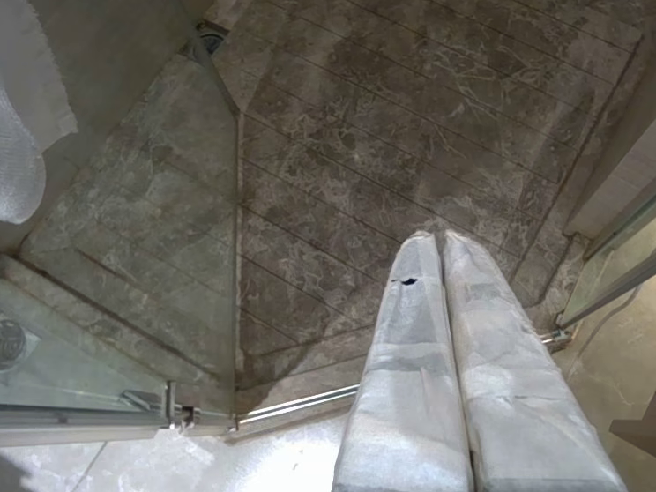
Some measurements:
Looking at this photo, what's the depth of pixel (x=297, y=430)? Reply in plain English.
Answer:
Around 93.4 cm.
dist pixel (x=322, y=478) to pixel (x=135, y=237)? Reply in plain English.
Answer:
Approximately 49.6 cm.
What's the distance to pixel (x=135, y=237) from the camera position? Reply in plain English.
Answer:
Approximately 98.0 cm.
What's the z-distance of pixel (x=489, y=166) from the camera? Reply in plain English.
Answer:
Pixel (x=489, y=166) sits about 102.1 cm away.
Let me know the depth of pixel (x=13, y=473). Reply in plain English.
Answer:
Pixel (x=13, y=473) sits about 96.3 cm away.
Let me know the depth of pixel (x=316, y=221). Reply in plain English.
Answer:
Pixel (x=316, y=221) sits about 101.8 cm away.
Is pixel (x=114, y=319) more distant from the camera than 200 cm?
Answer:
no
